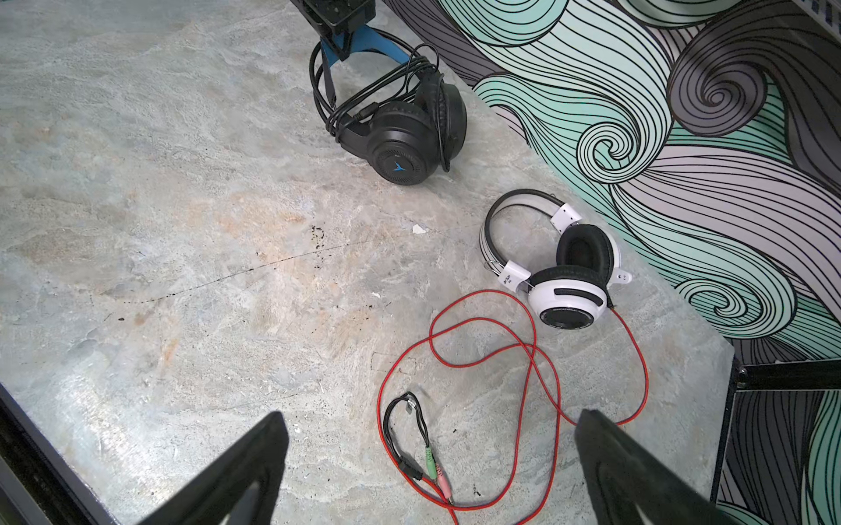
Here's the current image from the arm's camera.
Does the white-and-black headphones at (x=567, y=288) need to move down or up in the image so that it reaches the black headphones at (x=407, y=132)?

up

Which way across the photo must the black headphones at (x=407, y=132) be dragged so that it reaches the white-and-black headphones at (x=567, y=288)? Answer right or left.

right

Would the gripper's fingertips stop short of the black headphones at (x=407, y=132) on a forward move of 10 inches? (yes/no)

yes

